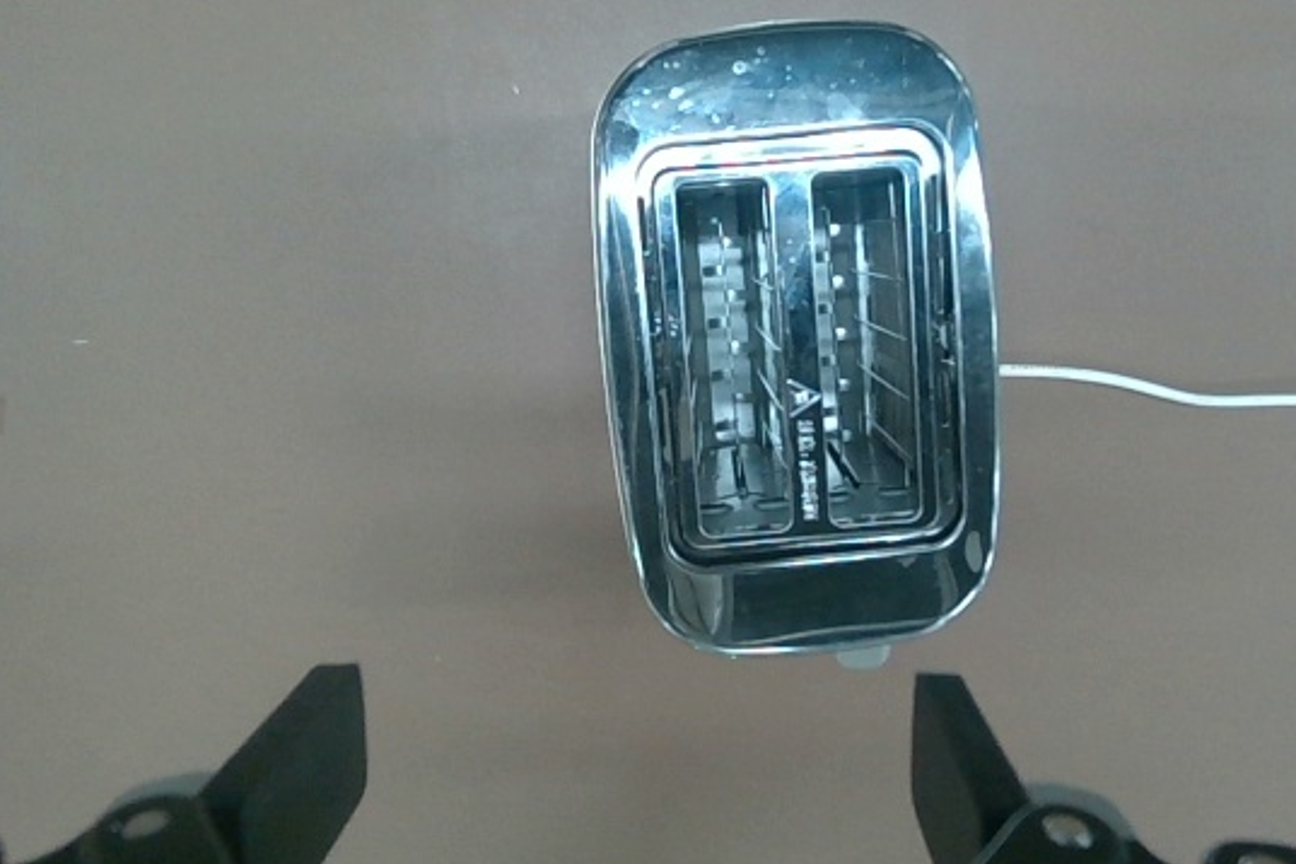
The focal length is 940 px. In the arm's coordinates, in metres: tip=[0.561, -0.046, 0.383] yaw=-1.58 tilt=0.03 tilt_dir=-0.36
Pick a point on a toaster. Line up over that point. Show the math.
Toaster: at (792, 109)
Going straight down, the gripper lands at: (671, 457)
Offset right in the picture ≈ 0.048 m
Offset up in the picture ≈ 0.132 m
Picture right, in the arm's axes = (cos(yaw), sin(yaw)) = (cos(-1.58), sin(-1.58)) = (-0.009, -1.000)
Picture up, in the arm's axes = (-sin(yaw), cos(yaw)) = (1.000, -0.009)
Move = offset right * picture right + offset up * picture up = 0.048 * (-0.009, -1.000) + 0.132 * (1.000, -0.009) = (0.132, -0.049) m
New position = tip + move = (0.561, -0.046) + (0.132, -0.049) = (0.693, -0.095) m
Length of the move = sqrt(0.132^2 + (-0.049)^2) = 0.141 m
Already lined up (within 0.02 m)? 0.141 >= 0.02, so no
